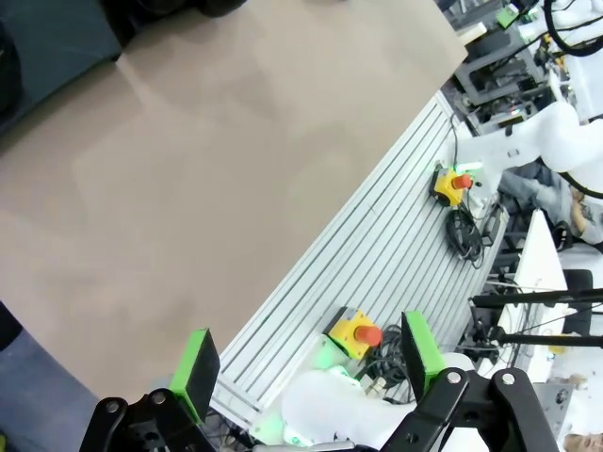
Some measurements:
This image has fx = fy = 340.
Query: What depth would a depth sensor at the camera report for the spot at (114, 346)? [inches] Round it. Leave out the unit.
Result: 14
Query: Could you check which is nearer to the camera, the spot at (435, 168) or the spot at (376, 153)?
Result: spot at (376, 153)
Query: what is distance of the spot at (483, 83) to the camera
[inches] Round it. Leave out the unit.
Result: 95
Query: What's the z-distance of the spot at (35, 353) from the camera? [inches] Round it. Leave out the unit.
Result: 35
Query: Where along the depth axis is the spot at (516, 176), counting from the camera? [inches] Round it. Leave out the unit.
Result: 88
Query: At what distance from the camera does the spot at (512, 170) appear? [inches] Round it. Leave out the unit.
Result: 93
